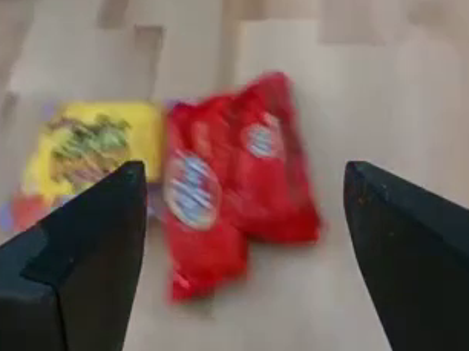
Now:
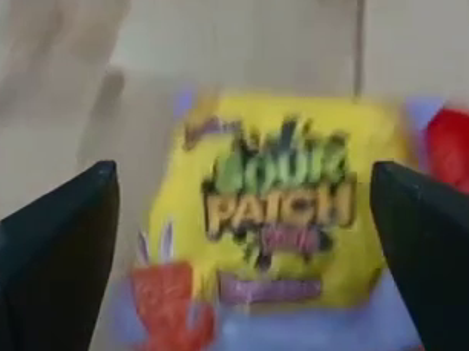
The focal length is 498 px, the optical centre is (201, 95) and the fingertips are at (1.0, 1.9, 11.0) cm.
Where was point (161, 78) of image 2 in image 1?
[39, 96]
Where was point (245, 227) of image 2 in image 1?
[73, 174]
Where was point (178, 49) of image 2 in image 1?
[50, 77]
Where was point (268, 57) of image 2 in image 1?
[103, 79]
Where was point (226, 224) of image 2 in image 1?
[63, 173]
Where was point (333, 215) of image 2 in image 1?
[115, 163]
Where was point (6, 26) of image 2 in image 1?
out of view
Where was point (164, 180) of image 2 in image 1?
[34, 152]
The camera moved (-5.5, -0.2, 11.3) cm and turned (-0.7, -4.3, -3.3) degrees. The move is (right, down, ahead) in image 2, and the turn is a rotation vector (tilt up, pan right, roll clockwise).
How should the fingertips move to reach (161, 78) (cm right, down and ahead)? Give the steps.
Match in image 1: (39, 96)
Lens distortion: small
Without the rotation = (39, 96) rotated by (0.7, 4.3, 3.3) degrees = (80, 82)
Disparity in x = 80 − 161 = -81 px
Pixels from centre = 80 − 201 = -121 px
Depth = (focal length × move right − pixels from centre × move ahead) ÷ disparity = (498 × (-5.5) − (-121) × 11.3) ÷ (-81) = (-2739 − (-1367.3)) ÷ (-81) = -1371.7 ÷ (-81) = 16.9 cm
Right of the camera = (x − centre x) × depth ÷ focal length = (161 − 201) × 16.9 ÷ 498 = -1.4 cm
Down from the camera = (y − centre y) × depth ÷ focal length = (78 − 95) × 16.9 ÷ 498 = -0.6 cm
Offset = (right, down, depth) − fingertips = (-1.4, -0.6, 16.9) − (1.0, 1.9, 11.0) = (-2.4, -2.5, 5.9) cm
Between the fingers? no
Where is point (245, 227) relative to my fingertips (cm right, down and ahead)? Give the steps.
Match in image 1: (73, 174)
Lens distortion: small
Without the rotation = (73, 174) rotated by (0.7, 4.3, 3.3) degrees = (108, 160)
Disparity in x = 108 − 245 = -137 px
Pixels from centre = 108 − 201 = -93 px
Depth = (focal length × move right − pixels from centre × move ahead) ÷ disparity = (498 × (-5.5) − (-93) × 11.3) ÷ (-137) = (-2739 − (-1050.9)) ÷ (-137) = -1688.1 ÷ (-137) = 12.3 cm
Right of the camera = (x − centre x) × depth ÷ focal length = (245 − 201) × 12.3 ÷ 498 = 1.1 cm
Down from the camera = (y − centre y) × depth ÷ focal length = (227 − 95) × 12.3 ÷ 498 = 3.3 cm
Offset = (right, down, depth) − fingertips = (1.1, 3.3, 12.3) − (1.0, 1.9, 11.0) = (0.1, 1.4, 1.3) cm
Between the fingers? maybe
